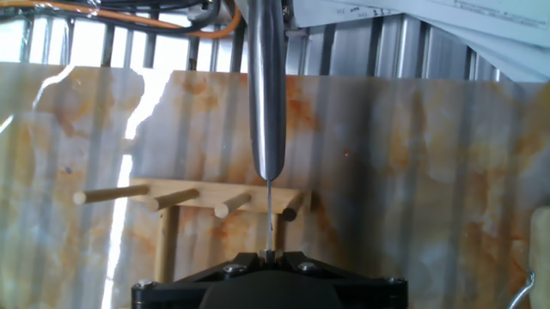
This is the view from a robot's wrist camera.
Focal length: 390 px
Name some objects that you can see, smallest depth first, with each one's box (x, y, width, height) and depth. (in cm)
1. beige wooden object: [214, 192, 37, 27], 24.2 cm
2. beige wooden object: [73, 185, 77, 19], 24.8 cm
3. beige wooden object: [147, 188, 53, 24], 25.2 cm
4. white paper sheet: [421, 18, 129, 60], 31.9 cm
5. white paper sheet: [465, 40, 85, 42], 32.3 cm
6. wooden peg rack: [73, 178, 238, 104], 33.2 cm
7. beige wooden object: [131, 178, 180, 36], 33.5 cm
8. beige wooden object: [271, 214, 9, 36], 33.6 cm
9. beige wooden object: [154, 208, 16, 75], 34.4 cm

